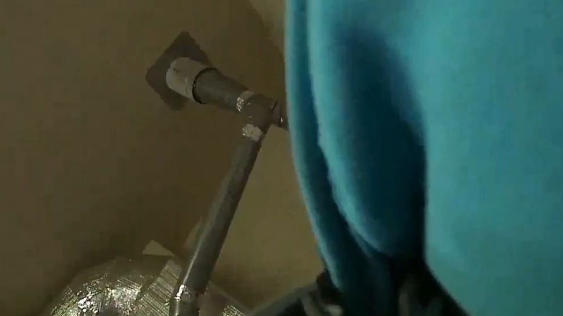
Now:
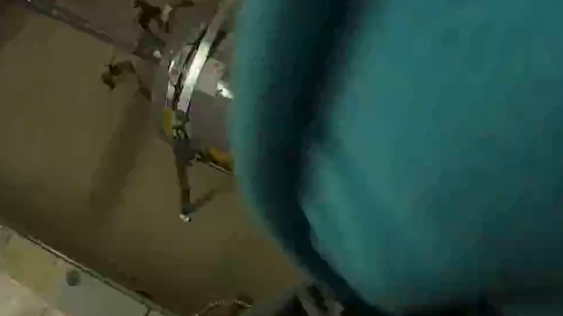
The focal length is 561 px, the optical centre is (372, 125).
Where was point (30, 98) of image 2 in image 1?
[275, 202]
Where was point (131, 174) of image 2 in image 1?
hidden
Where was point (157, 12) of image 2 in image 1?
hidden
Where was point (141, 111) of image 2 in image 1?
hidden
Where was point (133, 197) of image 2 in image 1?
hidden
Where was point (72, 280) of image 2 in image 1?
out of view
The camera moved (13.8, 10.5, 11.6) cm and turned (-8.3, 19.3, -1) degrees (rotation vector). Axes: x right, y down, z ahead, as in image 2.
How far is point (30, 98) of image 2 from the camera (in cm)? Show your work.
In image 1: (275, 202)
Lens distortion: too large to triangulate
Estimated depth ≈ 239.7 cm
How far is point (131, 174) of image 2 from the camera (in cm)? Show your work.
In image 1: hidden, so can't triangulate
Estimated depth ≈ 227.4 cm
